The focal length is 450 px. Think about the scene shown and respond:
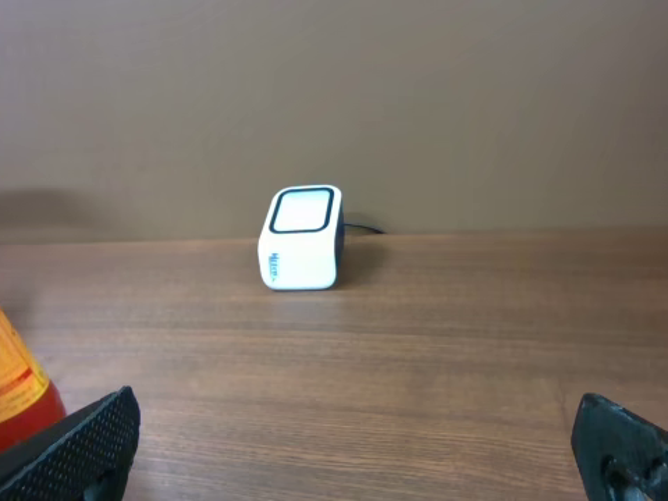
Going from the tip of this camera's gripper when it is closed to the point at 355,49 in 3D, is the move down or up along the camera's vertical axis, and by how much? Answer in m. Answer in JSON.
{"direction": "up", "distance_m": 0.277}

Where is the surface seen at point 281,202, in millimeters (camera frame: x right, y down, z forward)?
(-64, -60, 566)

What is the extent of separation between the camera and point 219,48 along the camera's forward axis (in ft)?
1.895

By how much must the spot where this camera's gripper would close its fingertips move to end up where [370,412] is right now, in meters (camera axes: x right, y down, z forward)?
(0.024, 0.089, 0.249)

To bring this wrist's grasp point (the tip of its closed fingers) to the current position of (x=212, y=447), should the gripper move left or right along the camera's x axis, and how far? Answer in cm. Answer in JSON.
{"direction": "left", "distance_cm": 9.3}

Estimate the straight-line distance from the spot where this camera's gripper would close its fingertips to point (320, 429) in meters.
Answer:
0.259

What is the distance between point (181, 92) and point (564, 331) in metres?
0.547

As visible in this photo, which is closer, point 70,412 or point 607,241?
point 70,412

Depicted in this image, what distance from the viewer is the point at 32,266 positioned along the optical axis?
0.696 meters

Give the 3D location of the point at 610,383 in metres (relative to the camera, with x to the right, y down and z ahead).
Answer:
(0.213, 0.102, 0.335)

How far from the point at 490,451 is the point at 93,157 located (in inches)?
26.27

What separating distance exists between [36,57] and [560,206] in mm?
737

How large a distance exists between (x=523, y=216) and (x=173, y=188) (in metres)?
0.503

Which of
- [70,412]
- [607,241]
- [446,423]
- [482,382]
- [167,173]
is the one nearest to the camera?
[446,423]

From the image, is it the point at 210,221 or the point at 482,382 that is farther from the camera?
the point at 210,221

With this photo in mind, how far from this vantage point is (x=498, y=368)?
36.6cm

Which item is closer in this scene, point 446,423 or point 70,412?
point 446,423

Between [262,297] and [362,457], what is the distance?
0.257m

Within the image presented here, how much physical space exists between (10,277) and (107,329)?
0.911 ft

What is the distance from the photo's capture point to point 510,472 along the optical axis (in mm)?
281

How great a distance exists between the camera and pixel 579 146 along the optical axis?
53.4 centimetres

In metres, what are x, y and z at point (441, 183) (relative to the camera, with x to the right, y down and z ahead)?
(0.144, -0.090, 0.592)

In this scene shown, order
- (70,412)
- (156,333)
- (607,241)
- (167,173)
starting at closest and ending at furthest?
(70,412) → (156,333) → (607,241) → (167,173)

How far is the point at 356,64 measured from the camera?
0.549 m

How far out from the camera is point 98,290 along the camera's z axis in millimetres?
598

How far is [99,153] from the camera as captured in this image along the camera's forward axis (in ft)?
2.248

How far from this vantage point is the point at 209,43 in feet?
1.895
